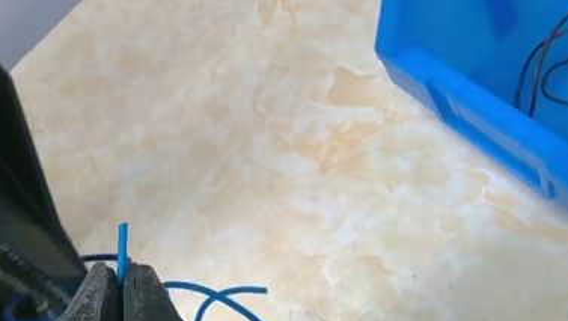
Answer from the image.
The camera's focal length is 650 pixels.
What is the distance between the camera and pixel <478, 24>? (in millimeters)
It's 383 millimeters away.
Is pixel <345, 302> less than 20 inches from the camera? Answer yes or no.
yes
